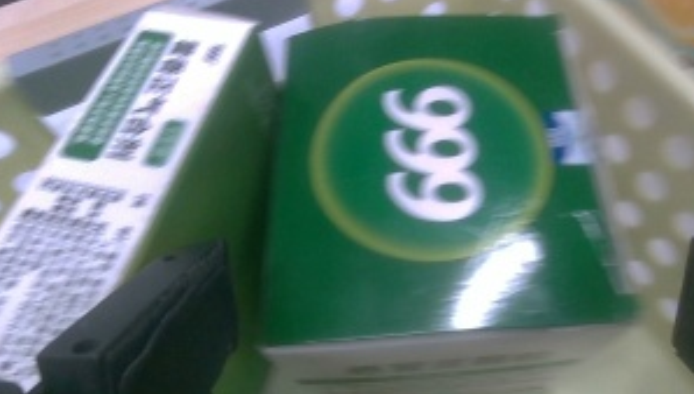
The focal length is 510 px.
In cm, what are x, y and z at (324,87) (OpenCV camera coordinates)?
(-0.5, -2.7, 13.1)

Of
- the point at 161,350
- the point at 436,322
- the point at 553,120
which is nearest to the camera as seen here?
the point at 161,350

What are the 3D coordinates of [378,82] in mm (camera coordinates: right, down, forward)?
(8, -28, 128)

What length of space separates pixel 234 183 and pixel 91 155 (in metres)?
0.029

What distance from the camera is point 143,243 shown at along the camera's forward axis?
9.7 centimetres

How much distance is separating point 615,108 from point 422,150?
0.063m

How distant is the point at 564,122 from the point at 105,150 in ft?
0.334

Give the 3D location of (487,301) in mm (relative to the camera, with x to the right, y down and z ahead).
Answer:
(28, 21, 98)

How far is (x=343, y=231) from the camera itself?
0.110 metres

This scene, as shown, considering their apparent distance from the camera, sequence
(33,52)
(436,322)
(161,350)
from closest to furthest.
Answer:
(161,350)
(436,322)
(33,52)

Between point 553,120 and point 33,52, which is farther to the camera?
point 33,52

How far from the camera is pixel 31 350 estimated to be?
0.264 feet

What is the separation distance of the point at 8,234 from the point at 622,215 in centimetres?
16.0

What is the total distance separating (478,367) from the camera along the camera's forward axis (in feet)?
0.388

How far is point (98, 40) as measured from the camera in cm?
14.1

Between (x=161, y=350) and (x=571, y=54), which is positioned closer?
(x=161, y=350)

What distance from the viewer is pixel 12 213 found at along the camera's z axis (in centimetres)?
10.9

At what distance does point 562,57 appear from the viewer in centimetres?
12.7

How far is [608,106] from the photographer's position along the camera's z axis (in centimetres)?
13.8

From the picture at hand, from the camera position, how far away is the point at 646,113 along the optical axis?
0.127m

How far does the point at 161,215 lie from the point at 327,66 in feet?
0.193

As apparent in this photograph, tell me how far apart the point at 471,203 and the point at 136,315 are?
7.0 cm
